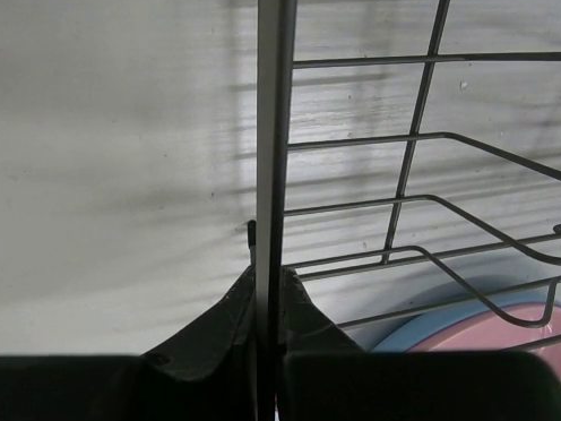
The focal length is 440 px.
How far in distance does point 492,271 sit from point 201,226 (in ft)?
0.59

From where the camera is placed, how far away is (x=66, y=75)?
0.493 feet

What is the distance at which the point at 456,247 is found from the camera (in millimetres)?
255

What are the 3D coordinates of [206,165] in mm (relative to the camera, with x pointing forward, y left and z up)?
(184, 31, 18)

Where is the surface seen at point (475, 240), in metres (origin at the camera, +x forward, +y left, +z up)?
(0.251, -0.112, -0.017)

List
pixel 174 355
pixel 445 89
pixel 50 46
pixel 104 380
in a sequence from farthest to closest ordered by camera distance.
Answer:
pixel 445 89 → pixel 50 46 → pixel 174 355 → pixel 104 380

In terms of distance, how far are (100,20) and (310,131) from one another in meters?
0.09

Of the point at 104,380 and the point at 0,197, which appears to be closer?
the point at 104,380

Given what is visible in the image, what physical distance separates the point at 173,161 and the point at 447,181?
0.14 metres

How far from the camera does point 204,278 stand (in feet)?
0.72

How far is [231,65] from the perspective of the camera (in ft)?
0.53

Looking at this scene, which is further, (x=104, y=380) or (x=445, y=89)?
(x=445, y=89)

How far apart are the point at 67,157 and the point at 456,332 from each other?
0.773ft

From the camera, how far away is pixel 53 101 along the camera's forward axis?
0.506 ft

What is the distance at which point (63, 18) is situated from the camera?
140 mm

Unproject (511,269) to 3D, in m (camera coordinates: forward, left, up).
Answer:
(0.272, -0.145, -0.037)

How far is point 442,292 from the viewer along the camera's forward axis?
10.39 inches

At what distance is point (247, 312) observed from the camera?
0.10 metres

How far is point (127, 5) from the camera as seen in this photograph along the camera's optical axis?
0.14 meters

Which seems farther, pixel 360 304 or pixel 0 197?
pixel 360 304

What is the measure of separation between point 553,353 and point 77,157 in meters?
0.35

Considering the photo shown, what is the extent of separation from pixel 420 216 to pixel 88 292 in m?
0.17

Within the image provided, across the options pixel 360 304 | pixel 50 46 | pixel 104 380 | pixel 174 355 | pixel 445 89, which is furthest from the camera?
pixel 360 304
